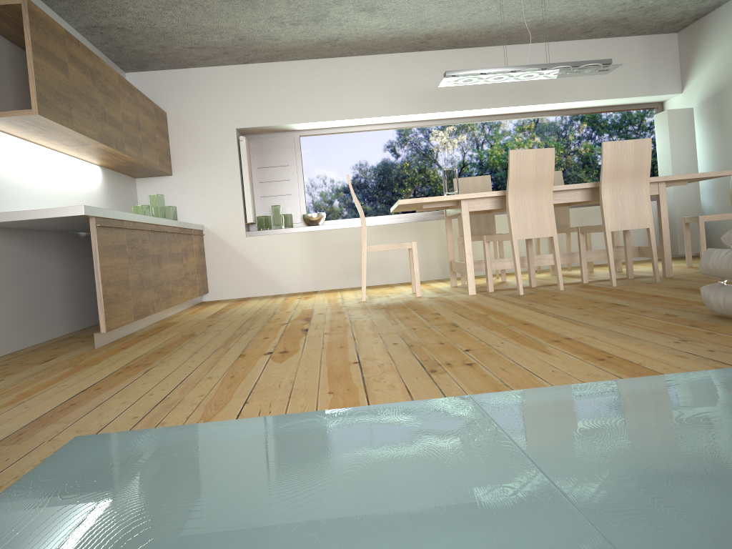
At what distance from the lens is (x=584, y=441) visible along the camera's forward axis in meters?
1.35

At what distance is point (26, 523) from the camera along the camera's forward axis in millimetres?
1175

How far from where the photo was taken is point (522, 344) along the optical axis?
2536 mm

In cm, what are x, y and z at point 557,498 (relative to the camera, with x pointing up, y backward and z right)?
(-41, -108, 33)

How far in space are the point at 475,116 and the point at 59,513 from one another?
6.62m

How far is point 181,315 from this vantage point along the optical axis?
17.2 ft

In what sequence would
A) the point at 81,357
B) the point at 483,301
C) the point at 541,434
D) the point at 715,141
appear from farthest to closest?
the point at 715,141
the point at 483,301
the point at 81,357
the point at 541,434

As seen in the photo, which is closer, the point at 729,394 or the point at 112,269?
the point at 729,394

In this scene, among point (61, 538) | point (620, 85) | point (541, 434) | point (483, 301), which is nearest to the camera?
point (61, 538)

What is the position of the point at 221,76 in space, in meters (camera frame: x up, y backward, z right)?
(1.88, -6.66, -1.51)

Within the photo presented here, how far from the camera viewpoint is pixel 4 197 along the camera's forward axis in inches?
152

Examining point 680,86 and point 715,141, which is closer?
point 715,141

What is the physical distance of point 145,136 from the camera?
18.8ft

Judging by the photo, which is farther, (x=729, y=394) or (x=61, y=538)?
(x=729, y=394)

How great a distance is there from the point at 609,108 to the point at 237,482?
711cm

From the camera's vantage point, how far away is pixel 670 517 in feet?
3.20

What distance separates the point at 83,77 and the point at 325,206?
3.27 meters

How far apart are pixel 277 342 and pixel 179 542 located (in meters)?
2.17

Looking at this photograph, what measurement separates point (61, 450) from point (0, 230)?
264 centimetres

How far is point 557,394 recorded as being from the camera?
1736mm

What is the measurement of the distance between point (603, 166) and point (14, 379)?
12.5ft

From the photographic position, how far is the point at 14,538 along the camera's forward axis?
111cm

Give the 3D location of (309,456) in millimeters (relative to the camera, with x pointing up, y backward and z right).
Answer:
(-447, -1410, -126)
